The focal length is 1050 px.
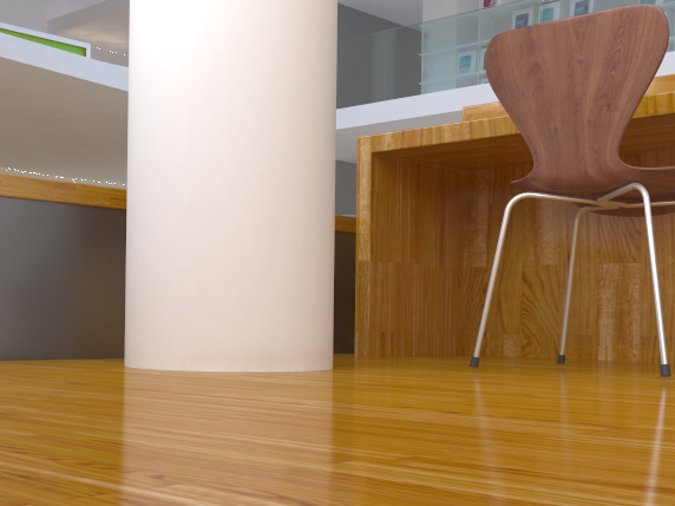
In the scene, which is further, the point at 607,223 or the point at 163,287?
the point at 607,223

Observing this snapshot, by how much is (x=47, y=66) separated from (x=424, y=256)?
7440mm

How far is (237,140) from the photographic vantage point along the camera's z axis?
1959 millimetres

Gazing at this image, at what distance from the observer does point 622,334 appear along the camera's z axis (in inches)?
112

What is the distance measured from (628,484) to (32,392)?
89cm

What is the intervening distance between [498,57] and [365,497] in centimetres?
174

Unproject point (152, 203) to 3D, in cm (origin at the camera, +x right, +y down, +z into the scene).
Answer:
(-35, -9, 200)

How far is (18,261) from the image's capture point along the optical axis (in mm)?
2298

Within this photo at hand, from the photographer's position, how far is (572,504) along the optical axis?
58 centimetres

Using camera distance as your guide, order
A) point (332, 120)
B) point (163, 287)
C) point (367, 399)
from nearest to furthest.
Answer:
point (367, 399), point (163, 287), point (332, 120)

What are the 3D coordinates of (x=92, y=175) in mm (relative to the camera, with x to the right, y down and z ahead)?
(-3534, -1125, 15001)

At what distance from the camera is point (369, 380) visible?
5.68 ft

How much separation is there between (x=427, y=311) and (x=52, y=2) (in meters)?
13.5

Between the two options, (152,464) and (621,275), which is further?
(621,275)

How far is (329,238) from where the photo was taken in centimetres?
210

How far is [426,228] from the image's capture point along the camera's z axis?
304 centimetres

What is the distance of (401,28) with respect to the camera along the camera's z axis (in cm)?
1098

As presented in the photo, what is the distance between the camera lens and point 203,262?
1944mm

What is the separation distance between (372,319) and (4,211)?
104cm

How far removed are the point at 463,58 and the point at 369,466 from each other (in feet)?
32.9

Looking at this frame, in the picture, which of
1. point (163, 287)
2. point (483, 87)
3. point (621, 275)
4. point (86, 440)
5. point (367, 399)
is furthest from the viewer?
point (483, 87)

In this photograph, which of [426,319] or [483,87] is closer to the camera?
[426,319]

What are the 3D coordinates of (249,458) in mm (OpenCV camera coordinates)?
(-63, 147, 738)
